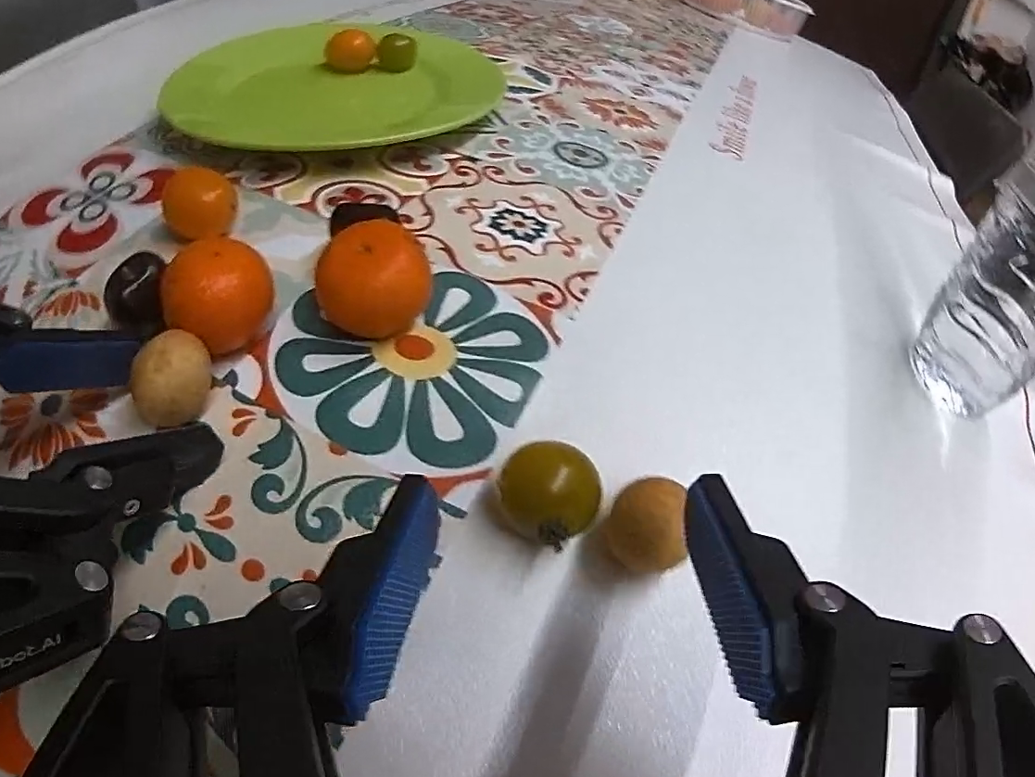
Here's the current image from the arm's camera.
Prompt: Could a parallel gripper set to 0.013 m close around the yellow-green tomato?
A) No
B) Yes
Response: A

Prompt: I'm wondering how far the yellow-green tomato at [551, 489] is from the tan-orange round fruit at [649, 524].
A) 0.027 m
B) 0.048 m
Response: A

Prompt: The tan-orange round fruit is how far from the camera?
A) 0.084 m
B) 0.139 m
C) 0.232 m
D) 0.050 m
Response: B

